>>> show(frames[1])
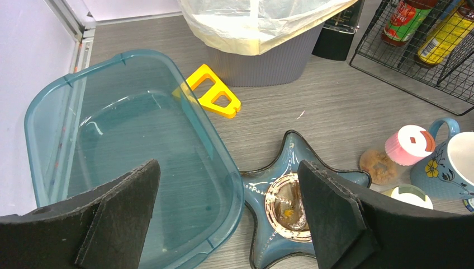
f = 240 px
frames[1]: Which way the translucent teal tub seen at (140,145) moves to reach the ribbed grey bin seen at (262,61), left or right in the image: right.
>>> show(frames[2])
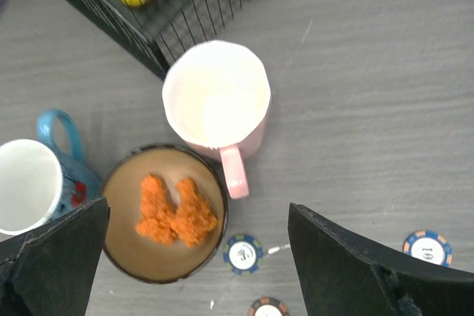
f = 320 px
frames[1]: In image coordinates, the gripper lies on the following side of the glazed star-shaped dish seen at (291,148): left.
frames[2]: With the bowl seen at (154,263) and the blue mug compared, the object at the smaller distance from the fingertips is the bowl.
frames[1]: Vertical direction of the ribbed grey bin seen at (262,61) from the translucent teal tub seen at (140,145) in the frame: up
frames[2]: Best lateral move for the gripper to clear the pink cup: left.
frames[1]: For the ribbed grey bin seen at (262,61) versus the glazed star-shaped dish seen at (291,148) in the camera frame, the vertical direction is up.
